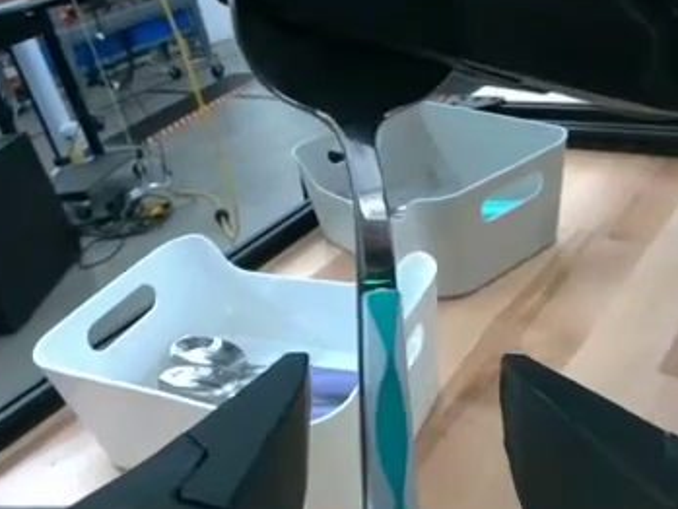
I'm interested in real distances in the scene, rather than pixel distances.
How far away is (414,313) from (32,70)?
363.4 cm

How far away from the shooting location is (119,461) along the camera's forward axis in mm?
351

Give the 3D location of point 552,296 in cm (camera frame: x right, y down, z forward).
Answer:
(14.2, 2.8, 41.6)

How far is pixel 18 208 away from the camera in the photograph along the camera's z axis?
2415mm

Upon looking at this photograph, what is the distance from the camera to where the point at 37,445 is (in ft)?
1.281

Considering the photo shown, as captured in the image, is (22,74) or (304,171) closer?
(304,171)

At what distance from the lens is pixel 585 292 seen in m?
0.413

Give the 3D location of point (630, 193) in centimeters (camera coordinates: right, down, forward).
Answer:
(24.0, -5.0, 51.3)

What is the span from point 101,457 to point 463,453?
0.693 ft

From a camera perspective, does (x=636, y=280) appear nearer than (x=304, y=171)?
Yes

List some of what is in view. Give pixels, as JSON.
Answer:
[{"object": "pale teal-striped handle", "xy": [387, 424]}]

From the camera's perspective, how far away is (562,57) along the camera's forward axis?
106 mm

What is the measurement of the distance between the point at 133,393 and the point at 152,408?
1.1cm

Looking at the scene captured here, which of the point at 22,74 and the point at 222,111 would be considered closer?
the point at 22,74

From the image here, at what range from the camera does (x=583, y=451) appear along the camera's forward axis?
0.243ft

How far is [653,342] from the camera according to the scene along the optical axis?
35.7cm

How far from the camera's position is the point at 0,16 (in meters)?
2.952

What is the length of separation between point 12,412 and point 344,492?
254 mm
